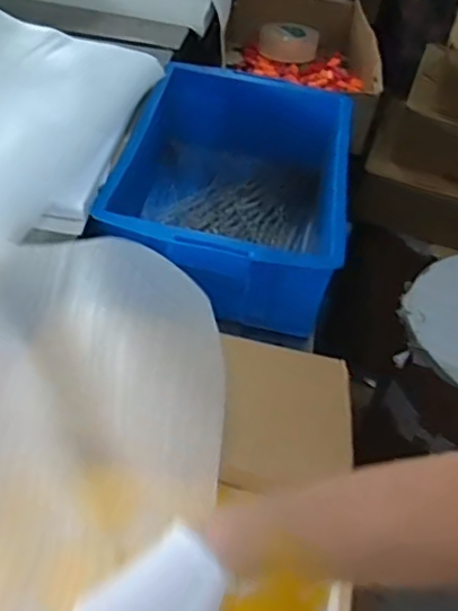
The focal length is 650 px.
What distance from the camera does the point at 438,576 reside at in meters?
0.432

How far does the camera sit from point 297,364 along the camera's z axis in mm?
667

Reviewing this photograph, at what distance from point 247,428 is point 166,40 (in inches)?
34.31

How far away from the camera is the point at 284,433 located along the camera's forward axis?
23.38 inches

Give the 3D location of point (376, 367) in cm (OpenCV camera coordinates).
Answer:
(37.9, 15.5, 172.3)

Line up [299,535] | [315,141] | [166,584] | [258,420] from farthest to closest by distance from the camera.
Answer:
[315,141] > [258,420] > [299,535] > [166,584]

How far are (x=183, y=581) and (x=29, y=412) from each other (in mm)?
202

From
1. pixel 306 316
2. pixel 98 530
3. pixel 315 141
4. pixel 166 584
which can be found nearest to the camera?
pixel 166 584

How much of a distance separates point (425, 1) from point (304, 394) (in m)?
1.331

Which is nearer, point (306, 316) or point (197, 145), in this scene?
point (306, 316)

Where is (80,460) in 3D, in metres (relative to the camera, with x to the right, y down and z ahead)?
(-0.114, 0.117, 0.508)

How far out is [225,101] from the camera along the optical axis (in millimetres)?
1022

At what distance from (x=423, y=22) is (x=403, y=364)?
96.7cm

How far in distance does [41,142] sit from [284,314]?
1.236 feet

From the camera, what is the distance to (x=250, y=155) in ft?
3.478

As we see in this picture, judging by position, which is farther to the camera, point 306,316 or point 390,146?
point 390,146

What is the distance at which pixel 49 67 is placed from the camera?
2.843 ft

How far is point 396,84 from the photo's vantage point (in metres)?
1.674

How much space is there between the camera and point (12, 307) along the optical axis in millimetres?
589

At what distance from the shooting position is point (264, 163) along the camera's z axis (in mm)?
1059

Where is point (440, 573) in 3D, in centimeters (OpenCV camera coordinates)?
(13.0, 16.3, 43.0)

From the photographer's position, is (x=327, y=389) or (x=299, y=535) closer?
(x=299, y=535)

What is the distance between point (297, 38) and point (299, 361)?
90.6cm
